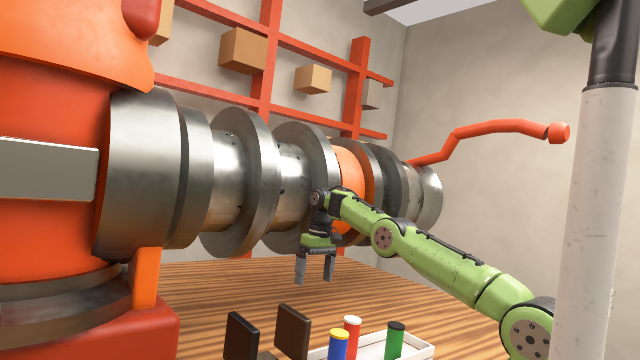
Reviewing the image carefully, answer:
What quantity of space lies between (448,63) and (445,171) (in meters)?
1.200

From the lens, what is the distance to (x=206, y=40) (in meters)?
2.876

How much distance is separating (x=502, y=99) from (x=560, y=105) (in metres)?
0.508

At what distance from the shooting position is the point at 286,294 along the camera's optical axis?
6.011 ft

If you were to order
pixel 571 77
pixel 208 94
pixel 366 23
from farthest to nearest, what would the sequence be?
pixel 366 23, pixel 571 77, pixel 208 94

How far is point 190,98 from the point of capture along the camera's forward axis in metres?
2.834

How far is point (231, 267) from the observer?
2.196 metres

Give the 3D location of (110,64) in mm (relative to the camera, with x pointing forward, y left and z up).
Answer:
(921, 537, 296)

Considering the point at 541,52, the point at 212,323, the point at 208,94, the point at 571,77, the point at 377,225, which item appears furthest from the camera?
the point at 541,52

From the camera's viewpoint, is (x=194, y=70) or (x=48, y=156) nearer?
(x=48, y=156)

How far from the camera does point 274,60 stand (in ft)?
9.862

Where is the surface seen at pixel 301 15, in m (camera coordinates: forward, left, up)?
(3.441, 0.177, 1.575)

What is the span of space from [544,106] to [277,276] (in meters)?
2.781

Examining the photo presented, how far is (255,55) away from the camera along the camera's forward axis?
2.790m

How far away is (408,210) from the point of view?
6.317 ft

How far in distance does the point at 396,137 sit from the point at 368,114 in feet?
1.708

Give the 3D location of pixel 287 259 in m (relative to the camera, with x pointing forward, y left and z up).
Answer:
(2.576, 0.233, -0.570)

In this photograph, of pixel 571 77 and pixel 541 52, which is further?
pixel 541 52

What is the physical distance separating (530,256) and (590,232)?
323.9 cm

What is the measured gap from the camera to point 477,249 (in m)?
3.543

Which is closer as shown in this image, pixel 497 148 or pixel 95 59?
pixel 95 59

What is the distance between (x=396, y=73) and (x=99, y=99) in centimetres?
393.2

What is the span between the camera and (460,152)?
12.364ft
